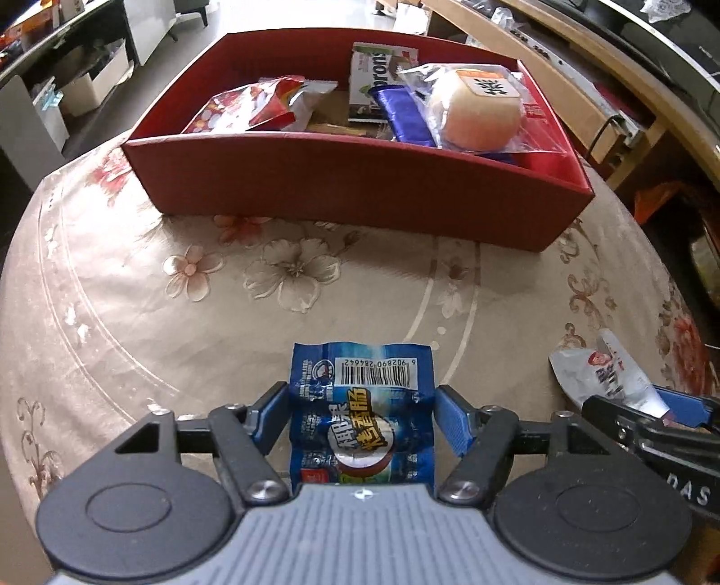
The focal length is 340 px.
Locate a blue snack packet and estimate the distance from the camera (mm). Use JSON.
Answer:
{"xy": [362, 414], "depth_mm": 136}

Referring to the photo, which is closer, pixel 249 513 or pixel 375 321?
pixel 249 513

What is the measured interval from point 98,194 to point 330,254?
0.713 ft

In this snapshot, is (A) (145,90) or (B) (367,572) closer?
(B) (367,572)

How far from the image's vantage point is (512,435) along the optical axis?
0.085 metres

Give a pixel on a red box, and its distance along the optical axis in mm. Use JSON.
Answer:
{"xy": [360, 198], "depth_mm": 183}

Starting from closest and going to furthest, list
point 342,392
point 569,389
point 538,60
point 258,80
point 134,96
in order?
point 342,392
point 569,389
point 258,80
point 538,60
point 134,96

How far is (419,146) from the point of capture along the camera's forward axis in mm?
147

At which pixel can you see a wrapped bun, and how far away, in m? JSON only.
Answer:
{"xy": [477, 108], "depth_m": 0.157}

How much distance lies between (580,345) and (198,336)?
24.3 cm

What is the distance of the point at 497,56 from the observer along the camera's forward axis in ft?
0.721

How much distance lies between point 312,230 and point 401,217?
0.185ft

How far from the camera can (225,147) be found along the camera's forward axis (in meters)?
0.149

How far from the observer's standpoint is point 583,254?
223mm

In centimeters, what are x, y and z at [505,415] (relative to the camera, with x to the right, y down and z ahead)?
(4.5, 3.2, 9.6)

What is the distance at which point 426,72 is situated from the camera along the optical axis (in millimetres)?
168

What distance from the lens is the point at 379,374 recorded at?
0.143 metres

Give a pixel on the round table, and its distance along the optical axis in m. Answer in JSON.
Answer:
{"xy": [135, 315], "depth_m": 0.174}

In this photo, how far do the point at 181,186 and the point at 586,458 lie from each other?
23.1 cm

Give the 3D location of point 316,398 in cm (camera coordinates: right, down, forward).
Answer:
(-2.0, 3.6, 13.9)

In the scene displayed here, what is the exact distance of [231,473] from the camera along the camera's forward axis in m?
0.066
